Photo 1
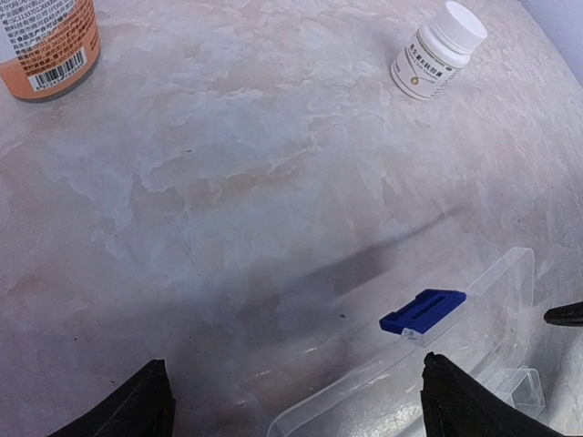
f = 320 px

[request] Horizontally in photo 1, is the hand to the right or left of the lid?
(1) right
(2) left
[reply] 2
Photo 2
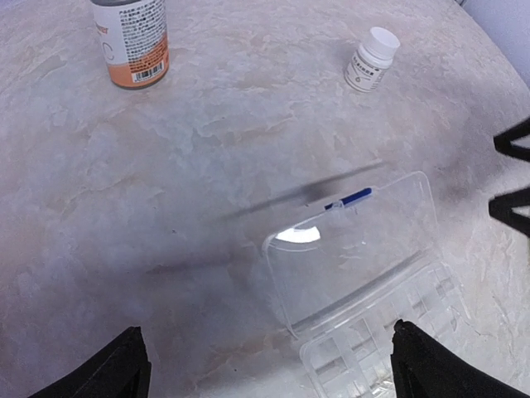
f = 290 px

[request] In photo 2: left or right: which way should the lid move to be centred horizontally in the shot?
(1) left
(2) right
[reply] 1
